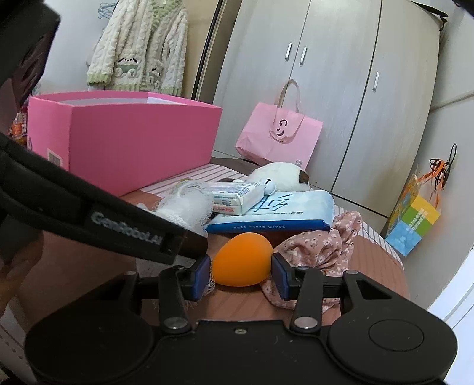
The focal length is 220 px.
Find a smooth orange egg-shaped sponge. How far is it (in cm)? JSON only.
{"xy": [241, 261], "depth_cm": 14.5}
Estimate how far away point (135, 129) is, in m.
0.212
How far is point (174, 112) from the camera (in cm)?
25.8
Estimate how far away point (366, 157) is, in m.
0.886
